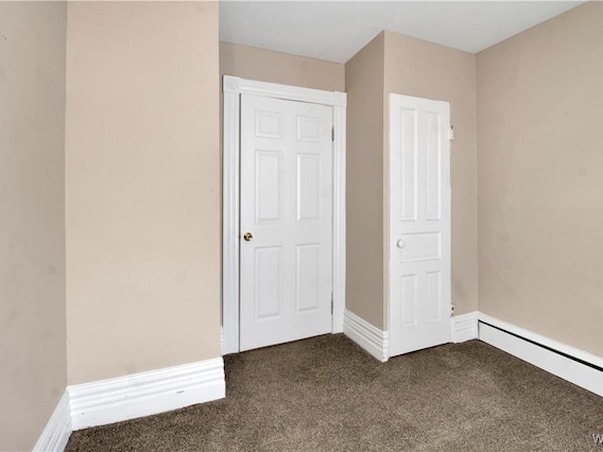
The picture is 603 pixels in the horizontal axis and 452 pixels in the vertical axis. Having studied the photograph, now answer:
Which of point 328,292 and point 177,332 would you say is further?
point 328,292

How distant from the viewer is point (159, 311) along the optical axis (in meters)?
1.82

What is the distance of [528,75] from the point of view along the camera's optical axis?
2.27 meters

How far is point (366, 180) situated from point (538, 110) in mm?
1250

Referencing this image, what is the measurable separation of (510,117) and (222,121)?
6.99 feet

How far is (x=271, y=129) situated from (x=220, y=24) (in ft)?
2.52

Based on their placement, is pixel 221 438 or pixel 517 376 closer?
pixel 221 438

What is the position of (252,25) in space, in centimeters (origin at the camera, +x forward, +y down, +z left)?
(230, -137, 33)

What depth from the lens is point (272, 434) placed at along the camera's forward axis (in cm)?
162

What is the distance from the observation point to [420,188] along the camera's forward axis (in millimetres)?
2488

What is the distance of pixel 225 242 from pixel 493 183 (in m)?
2.12

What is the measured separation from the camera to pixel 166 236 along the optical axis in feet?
5.96

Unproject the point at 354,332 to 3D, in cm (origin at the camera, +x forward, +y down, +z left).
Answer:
(272, 88, -44)

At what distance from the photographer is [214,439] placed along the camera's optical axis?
1.59 meters

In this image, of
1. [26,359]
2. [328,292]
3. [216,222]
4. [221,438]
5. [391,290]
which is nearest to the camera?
[26,359]

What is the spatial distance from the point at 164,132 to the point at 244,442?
159cm

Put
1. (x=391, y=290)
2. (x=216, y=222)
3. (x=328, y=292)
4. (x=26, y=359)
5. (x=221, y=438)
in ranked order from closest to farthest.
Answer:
(x=26, y=359) < (x=221, y=438) < (x=216, y=222) < (x=391, y=290) < (x=328, y=292)

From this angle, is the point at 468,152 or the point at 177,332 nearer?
the point at 177,332

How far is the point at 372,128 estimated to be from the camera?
2511 mm

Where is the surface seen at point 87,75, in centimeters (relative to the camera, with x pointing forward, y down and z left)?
(169, -74, 105)

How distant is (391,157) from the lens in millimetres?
2361

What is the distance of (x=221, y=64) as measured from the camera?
8.24 ft

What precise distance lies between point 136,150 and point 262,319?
5.08ft
